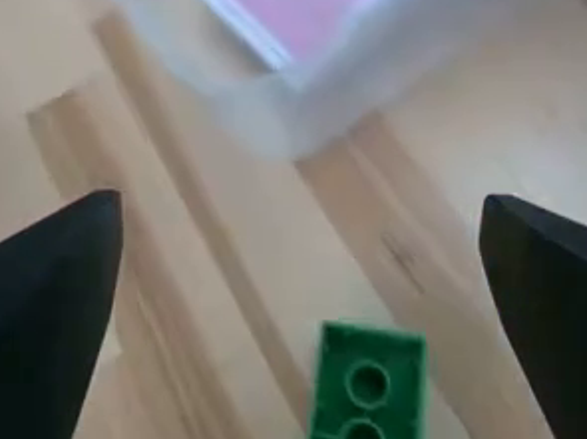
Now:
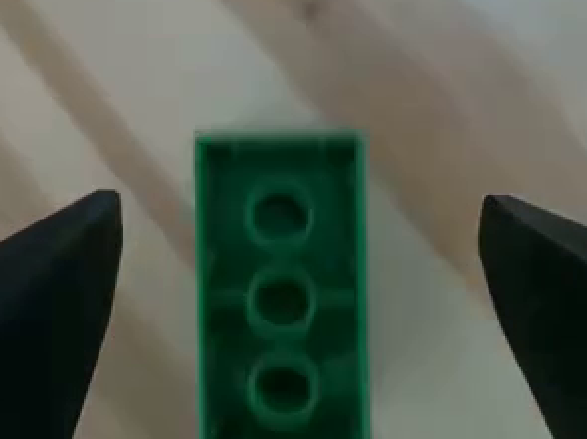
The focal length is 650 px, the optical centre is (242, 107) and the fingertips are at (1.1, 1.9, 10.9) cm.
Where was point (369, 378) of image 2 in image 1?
out of view
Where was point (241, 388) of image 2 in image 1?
out of view
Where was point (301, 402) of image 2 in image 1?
out of view
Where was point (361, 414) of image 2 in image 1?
out of view
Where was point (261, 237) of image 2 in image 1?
[354, 396]
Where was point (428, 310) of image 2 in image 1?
out of view
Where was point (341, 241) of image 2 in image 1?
[407, 409]
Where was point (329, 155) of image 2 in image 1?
[404, 347]
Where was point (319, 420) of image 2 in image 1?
out of view
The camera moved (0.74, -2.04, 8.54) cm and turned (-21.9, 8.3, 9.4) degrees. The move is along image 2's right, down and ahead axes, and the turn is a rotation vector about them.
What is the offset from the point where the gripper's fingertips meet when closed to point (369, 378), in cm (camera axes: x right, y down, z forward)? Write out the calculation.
Same point in image 1: out of view, so can't triangulate
Depth: about 14.0 cm
Right of the camera = (x - centre x) * depth / focal length = (369 - 242) * 14.0 / 650 = 2.7 cm
Down from the camera = (y - centre y) * depth / focal length = (378 - 107) * 14.0 / 650 = 5.8 cm
From the fingertips = (right, down, depth) - fingertips = (2.7, 5.8, 14.0) - (1.1, 1.9, 10.9) = (1.6, 3.9, 3.1) cm
Would closing now pinch that exact spot? no
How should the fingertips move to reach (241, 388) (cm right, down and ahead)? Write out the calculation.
Same point in image 1: out of view, so can't triangulate
Depth: about 12.0 cm
Right of the camera = (x - centre x) * depth / focal length = (241 - 242) * 12.0 / 650 = 0.0 cm
Down from the camera = (y - centre y) * depth / focal length = (388 - 107) * 12.0 / 650 = 5.2 cm
From the fingertips = (right, down, depth) - fingertips = (0.0, 5.2, 12.0) - (1.1, 1.9, 10.9) = (-1.1, 3.3, 1.1) cm
Would closing now pinch that exact spot? no
